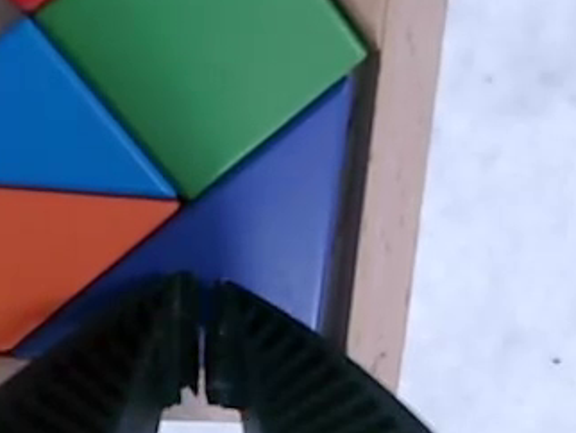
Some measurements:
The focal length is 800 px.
**how far is it the dark blue triangle at (265, 226) to the green square at (199, 27)
In meters, please.**
0.031 meters

**Of the light blue triangle at (15, 126) and the point at (444, 387), which is a longer way from the camera?**
the point at (444, 387)

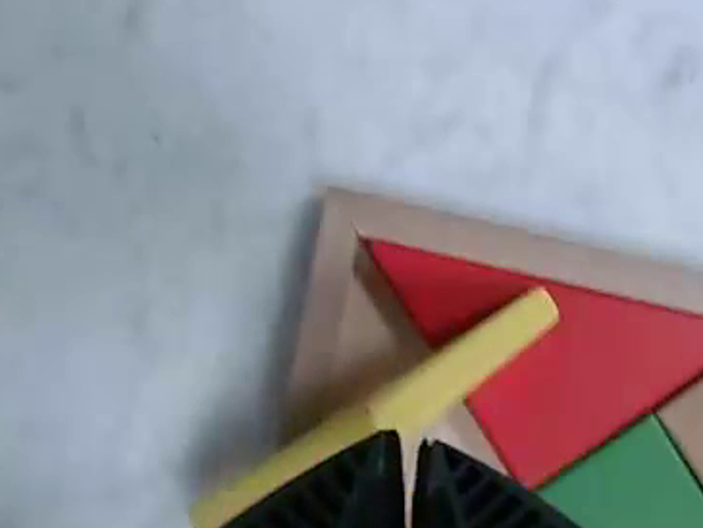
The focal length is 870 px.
**how far is it the square wooden tray at (324, 299) to the red triangle at (590, 361)
In meters, please.**
0.064 meters

